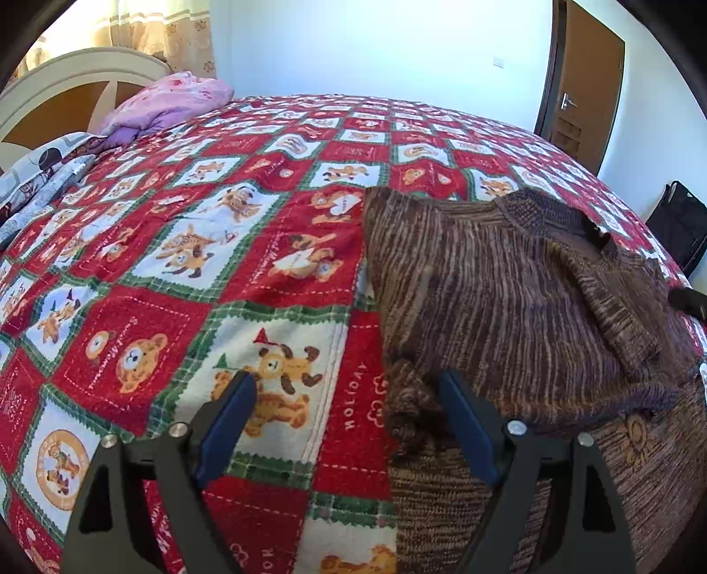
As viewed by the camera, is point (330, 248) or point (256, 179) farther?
point (256, 179)

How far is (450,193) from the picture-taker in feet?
0.805

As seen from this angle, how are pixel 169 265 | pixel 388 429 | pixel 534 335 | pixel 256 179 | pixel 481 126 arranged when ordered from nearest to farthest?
1. pixel 388 429
2. pixel 534 335
3. pixel 169 265
4. pixel 256 179
5. pixel 481 126

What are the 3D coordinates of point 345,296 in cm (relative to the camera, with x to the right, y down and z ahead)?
(0.0, -0.3, 15.7)

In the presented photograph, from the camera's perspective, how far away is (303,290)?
0.525 ft

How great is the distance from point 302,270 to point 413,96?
83.04 inches

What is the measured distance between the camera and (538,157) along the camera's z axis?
485 millimetres

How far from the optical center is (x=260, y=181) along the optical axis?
26.4 centimetres

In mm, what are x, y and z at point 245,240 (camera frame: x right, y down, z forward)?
(-77, -46, 193)

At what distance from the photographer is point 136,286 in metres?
0.149

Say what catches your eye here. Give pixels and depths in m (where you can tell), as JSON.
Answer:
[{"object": "brown door", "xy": [584, 80]}, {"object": "headboard", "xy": [66, 75]}, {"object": "small brown striped knit sweater", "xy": [508, 292], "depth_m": 0.138}, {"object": "pink pillow", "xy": [172, 101], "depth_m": 0.614}, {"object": "black bag", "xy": [681, 225]}, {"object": "grey patterned cloth", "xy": [39, 177]}]

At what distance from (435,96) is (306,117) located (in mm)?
1685

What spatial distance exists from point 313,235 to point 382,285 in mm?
79

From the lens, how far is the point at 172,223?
200mm

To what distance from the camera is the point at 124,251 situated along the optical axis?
173mm

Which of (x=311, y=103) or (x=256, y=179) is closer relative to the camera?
(x=256, y=179)

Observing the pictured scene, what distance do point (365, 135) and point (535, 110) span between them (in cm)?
218.3

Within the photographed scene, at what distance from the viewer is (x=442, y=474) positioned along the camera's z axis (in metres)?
0.083
